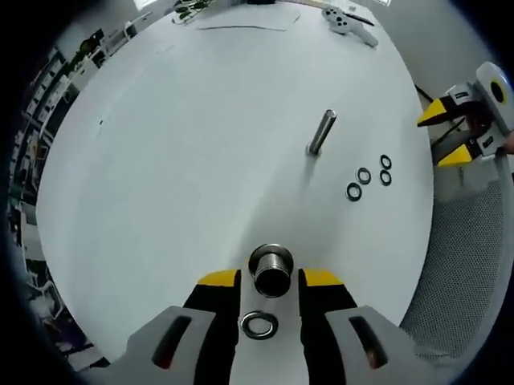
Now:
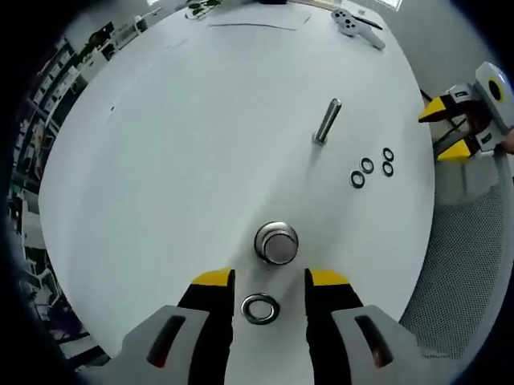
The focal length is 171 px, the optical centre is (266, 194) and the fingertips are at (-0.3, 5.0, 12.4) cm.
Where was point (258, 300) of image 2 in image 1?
[257, 317]
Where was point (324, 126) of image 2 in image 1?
[317, 138]
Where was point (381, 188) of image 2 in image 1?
[379, 198]
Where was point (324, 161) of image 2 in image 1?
[318, 175]
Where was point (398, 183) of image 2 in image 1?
[396, 191]
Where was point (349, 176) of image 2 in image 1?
[345, 189]
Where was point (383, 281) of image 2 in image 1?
[381, 287]
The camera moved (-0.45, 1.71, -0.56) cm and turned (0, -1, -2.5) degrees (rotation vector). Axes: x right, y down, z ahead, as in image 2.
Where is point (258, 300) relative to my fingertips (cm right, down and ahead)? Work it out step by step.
Match in image 1: (257, 317)
Lens distortion: too large to triangulate
Depth by eye ~ 13.9 cm
Right of the camera ~ -0.7 cm
Down from the camera ~ 10.0 cm
From the fingertips = (right, down, depth) - fingertips = (-0.7, 10.0, 13.9) - (-0.3, 5.0, 12.4) = (-0.4, 5.0, 1.5) cm
Between the fingers? no
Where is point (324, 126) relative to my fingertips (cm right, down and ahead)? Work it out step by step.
Match in image 1: (317, 138)
Lens distortion: too large to triangulate
Depth by eye ~ 14.9 cm
Right of the camera ~ 5.6 cm
Down from the camera ~ -6.7 cm
From the fingertips = (right, down, depth) - fingertips = (5.6, -6.7, 14.9) - (-0.3, 5.0, 12.4) = (5.9, -11.7, 2.5) cm
Between the fingers? no
